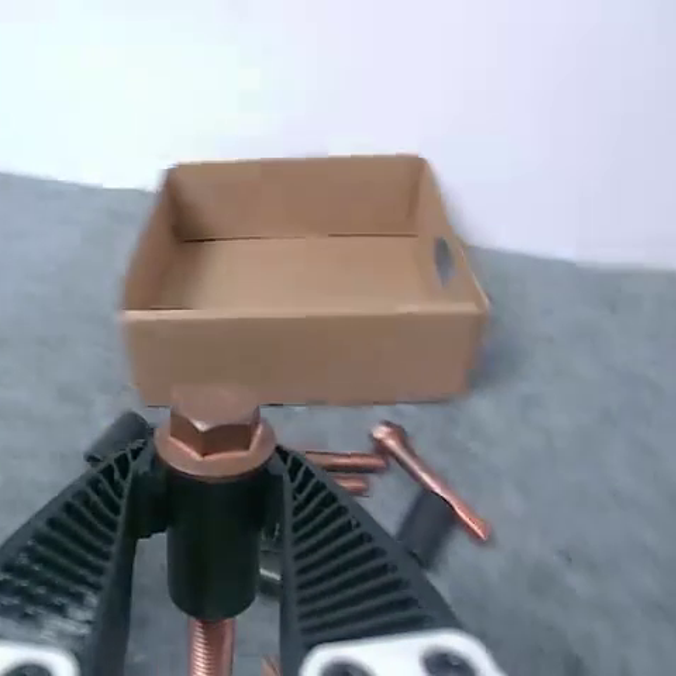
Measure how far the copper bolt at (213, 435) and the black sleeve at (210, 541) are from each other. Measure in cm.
2

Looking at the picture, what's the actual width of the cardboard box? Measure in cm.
20

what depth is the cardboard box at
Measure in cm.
33

